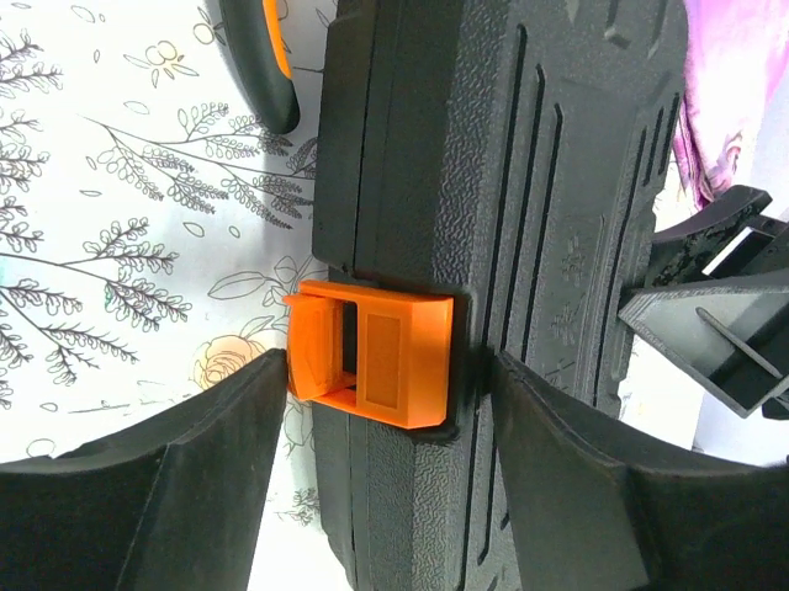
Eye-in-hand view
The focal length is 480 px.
To get to the black tool case near x=497, y=132 in this view, which way must the black-and-orange handle slide, left or right?
A: left
B: right
B
In this wrist-camera shot, is the orange latch to the right or the left of the black-and-orange handle?
A: right
B: left
A
Please say whether the orange latch is too wide for gripper fingers that open to 30 mm.
A: Yes
B: No
A
